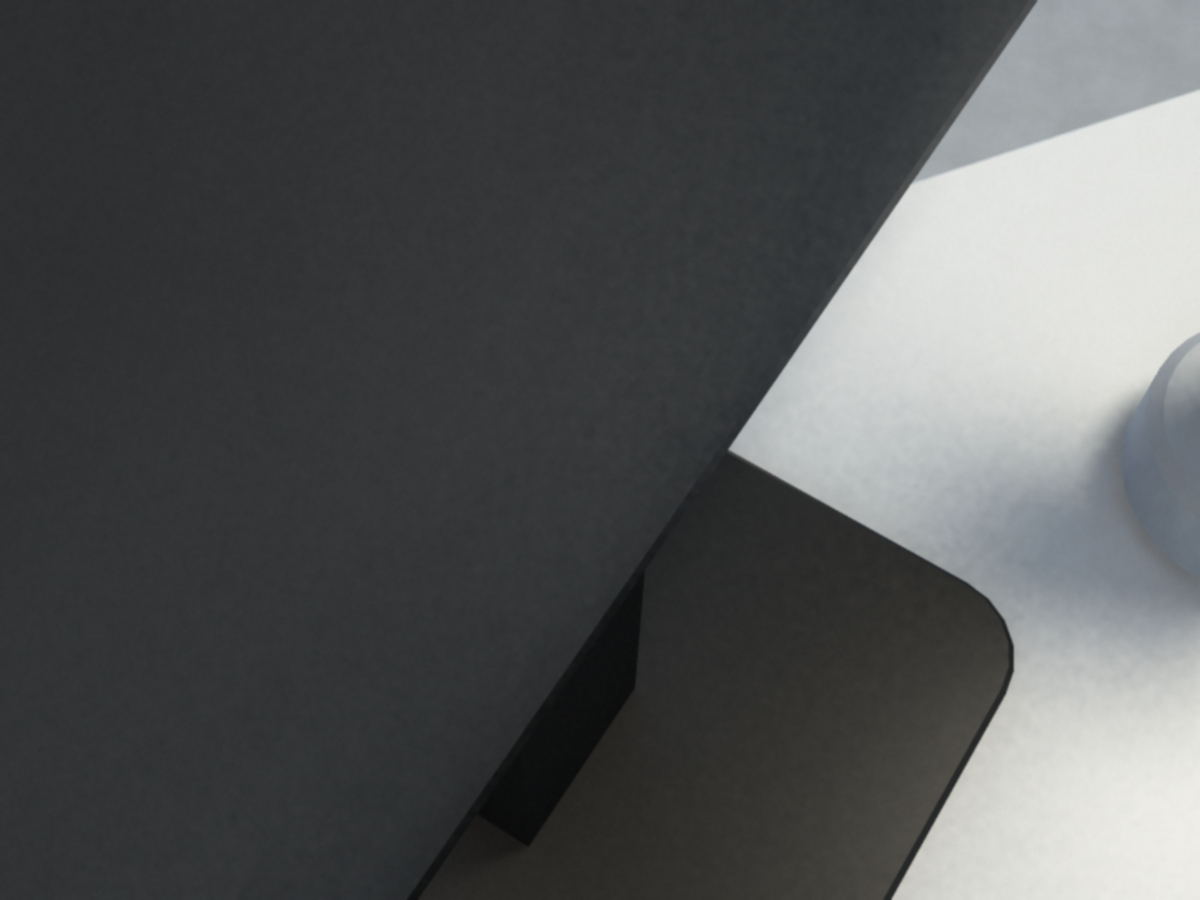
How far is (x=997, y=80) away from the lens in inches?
66.25

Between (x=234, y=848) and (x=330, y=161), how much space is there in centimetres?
10.9

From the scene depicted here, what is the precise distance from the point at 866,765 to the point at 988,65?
193 millimetres

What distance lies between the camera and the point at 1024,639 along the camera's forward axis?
0.517 m

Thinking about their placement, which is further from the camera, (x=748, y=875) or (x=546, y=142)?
(x=748, y=875)

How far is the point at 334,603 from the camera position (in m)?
0.215

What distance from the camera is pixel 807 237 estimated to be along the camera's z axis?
13.80 inches

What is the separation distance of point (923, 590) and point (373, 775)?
27.7cm

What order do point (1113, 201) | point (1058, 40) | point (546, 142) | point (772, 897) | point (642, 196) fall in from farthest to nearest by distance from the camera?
point (1058, 40), point (1113, 201), point (772, 897), point (642, 196), point (546, 142)

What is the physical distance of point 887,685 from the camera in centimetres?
49.9

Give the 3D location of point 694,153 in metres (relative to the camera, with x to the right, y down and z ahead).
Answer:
(0.014, -0.043, 0.254)

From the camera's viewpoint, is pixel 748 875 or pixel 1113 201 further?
pixel 1113 201

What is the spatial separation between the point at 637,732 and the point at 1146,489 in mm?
170

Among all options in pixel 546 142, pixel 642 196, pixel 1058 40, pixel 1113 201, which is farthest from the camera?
pixel 1058 40

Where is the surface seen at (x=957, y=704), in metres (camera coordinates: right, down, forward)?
(0.102, 0.073, 0.496)

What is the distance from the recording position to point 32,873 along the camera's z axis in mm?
177

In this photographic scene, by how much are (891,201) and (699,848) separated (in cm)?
18.4

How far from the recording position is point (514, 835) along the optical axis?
474mm

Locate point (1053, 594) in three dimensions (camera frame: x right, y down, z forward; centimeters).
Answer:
(13.7, 4.4, 52.4)

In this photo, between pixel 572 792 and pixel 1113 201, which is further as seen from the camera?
pixel 1113 201

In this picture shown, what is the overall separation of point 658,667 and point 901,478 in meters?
0.103

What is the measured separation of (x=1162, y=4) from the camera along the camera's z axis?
173.2 centimetres

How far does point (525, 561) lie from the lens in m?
0.285
